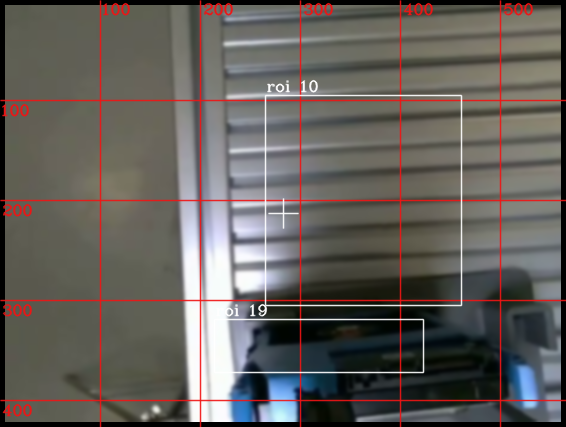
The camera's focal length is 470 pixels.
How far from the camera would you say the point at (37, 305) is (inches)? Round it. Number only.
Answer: 44
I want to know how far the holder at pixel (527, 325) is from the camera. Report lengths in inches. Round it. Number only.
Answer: 12
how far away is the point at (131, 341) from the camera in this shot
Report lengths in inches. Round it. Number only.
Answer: 43
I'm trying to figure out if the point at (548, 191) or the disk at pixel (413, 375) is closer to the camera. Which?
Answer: disk at pixel (413, 375)
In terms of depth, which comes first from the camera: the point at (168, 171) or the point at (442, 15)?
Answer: point at (442, 15)
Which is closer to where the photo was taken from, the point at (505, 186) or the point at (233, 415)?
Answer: point at (233, 415)
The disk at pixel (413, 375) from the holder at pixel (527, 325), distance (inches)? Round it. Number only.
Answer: 7
